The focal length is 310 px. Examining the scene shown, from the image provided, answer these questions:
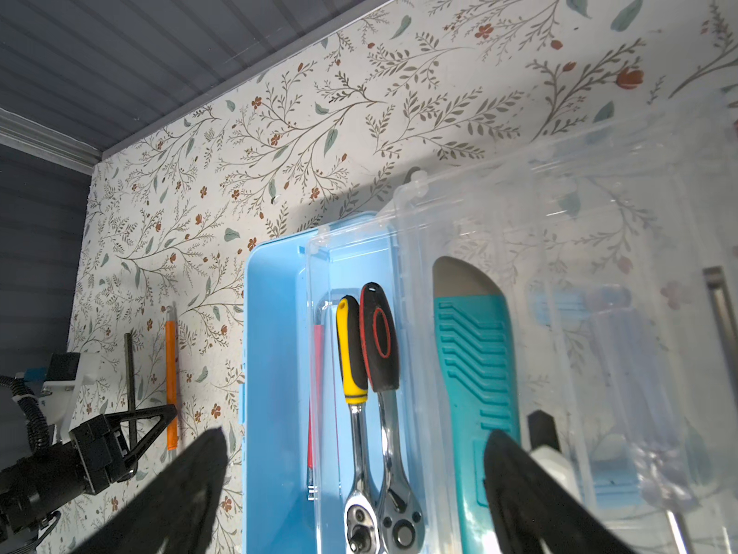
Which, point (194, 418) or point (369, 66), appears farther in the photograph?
point (194, 418)

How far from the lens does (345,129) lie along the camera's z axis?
0.35 meters

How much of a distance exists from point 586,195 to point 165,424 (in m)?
0.50

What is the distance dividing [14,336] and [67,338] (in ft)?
0.26

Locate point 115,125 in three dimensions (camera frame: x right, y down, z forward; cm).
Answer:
(-52.1, -29.1, 60.5)

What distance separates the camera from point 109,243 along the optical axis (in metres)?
0.57

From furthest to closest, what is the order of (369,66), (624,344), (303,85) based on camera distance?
(303,85)
(369,66)
(624,344)

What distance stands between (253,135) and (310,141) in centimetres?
10.5

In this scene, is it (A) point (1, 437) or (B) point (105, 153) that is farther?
(B) point (105, 153)

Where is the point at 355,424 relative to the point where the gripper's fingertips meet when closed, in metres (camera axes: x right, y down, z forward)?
(-0.004, 0.041, 0.109)

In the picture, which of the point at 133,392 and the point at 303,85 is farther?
the point at 133,392

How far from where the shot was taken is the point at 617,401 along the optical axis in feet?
0.40

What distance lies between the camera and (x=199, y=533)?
78 mm

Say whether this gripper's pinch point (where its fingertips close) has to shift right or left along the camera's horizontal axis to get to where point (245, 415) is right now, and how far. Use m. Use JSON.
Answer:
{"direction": "left", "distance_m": 0.102}

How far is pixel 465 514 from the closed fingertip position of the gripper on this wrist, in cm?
8.1

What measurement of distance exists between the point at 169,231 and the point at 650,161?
0.58 meters

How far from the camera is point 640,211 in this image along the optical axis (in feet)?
0.73

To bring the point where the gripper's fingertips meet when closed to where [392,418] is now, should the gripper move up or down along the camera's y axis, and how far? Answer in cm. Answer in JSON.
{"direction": "down", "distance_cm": 3.2}

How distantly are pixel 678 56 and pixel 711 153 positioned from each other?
0.235 feet

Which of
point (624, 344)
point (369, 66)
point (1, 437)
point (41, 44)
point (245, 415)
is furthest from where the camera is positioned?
point (1, 437)

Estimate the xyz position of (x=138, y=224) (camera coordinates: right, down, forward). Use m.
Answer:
(-0.410, -0.087, 0.529)

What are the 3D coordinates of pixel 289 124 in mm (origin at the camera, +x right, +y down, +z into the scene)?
(-103, -183, 391)

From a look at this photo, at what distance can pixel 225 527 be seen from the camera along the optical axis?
0.35 meters

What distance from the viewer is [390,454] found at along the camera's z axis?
188 millimetres

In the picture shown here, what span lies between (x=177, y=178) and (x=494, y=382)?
546 mm

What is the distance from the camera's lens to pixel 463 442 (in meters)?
0.14

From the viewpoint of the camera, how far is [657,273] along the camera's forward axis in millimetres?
216
